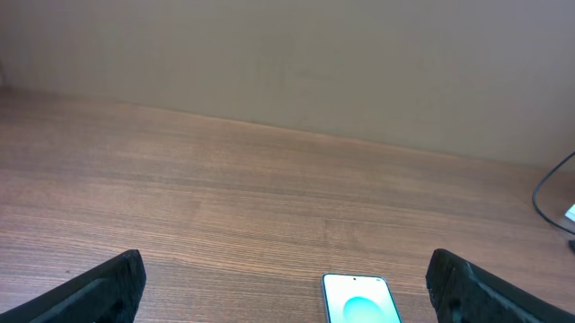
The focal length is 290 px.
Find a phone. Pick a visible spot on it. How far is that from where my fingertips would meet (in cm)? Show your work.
Where the fingertips would meet: at (285, 265), depth ≈ 9.5 cm
Phone: at (358, 297), depth ≈ 28.1 cm
Forward = object depth − fingertip depth = 28.1 − 9.5 = 18.6 cm
Right of the fingertips ≈ 6.9 cm
Down from the fingertips ≈ 9.7 cm
Distance = √(forward² + right² + down²) = √(18.6² + 6.9² + 9.7²) = 22.1 cm
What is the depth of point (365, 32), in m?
0.535
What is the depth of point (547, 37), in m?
0.539
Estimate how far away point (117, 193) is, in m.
0.360
